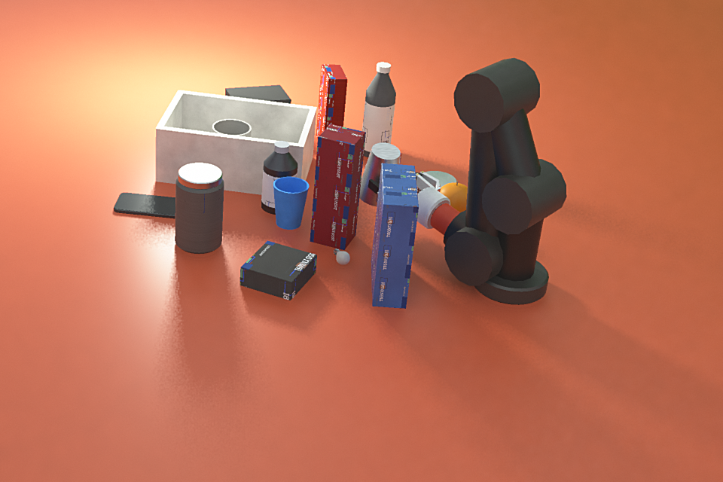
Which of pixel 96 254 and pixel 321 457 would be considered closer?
pixel 321 457

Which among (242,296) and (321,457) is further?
(242,296)

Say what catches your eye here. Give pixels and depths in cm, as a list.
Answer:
- bulb (342, 257): 233.4 cm
- box (278, 270): 223.7 cm

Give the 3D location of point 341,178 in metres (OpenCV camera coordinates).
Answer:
(-0.037, -0.117, 2.327)

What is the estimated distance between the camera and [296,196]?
240.3 cm

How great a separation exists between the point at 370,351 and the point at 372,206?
0.516 meters

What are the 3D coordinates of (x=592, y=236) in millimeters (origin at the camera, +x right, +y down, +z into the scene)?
(467, -8, 2533)

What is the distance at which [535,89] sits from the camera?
2.204m

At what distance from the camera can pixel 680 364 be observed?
216.3 centimetres

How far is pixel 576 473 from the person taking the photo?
6.182ft

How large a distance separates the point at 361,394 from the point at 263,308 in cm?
28.7

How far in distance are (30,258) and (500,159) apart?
2.842 feet

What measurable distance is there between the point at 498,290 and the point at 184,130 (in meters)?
0.724

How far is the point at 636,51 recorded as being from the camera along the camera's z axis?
137.40 inches

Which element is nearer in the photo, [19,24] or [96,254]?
[96,254]

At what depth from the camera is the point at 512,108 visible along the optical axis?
2159 millimetres

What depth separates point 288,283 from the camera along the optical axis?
7.255 feet

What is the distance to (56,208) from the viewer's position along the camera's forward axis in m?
2.438
